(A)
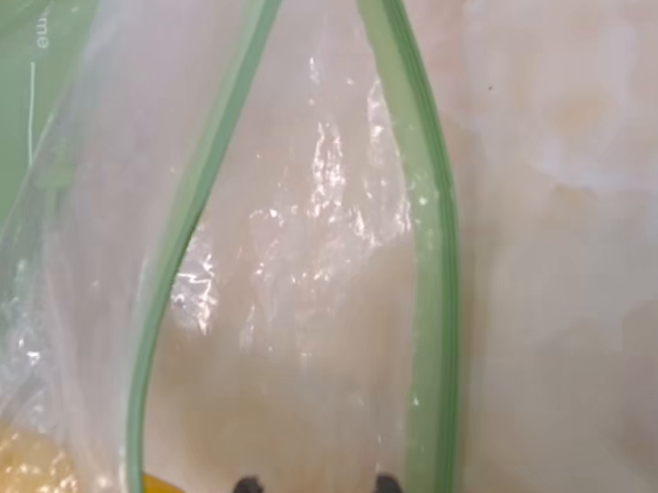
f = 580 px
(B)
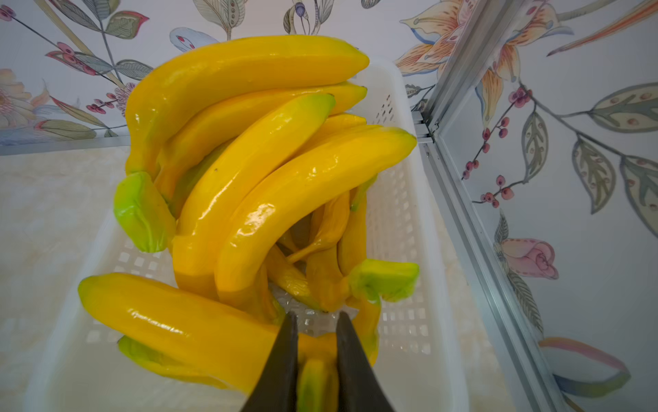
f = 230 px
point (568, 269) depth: 0.268 m
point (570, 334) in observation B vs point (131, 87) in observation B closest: point (570, 334) in observation B
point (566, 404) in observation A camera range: 0.129 m
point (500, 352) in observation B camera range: 0.268 m
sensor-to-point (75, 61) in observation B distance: 0.311 m
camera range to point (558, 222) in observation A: 0.135 m
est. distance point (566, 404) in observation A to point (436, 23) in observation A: 0.103 m
